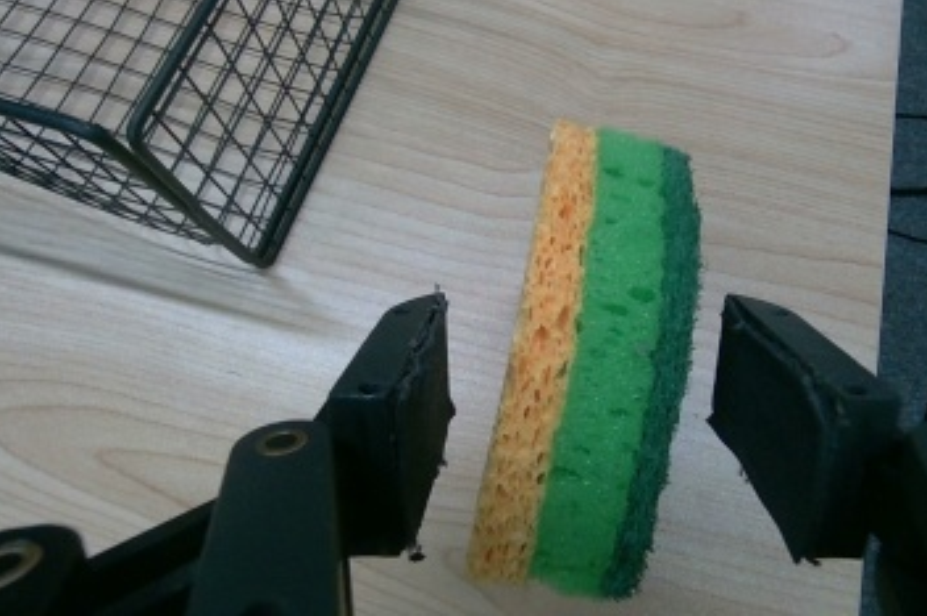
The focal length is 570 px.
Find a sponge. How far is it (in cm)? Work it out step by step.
Pixel: (599, 364)
Opposite edges: (512, 347), (685, 382)
Size in the image = sqrt((685 - 512)^2 + (382 - 347)^2) = 177 px
True size: about 2.5 cm
Distance from the camera = focal length * true size / size in the image = 570 * 2.5 / 177 = 8.1 cm
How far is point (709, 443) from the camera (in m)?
0.178
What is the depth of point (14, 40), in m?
0.216
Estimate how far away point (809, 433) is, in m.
0.074
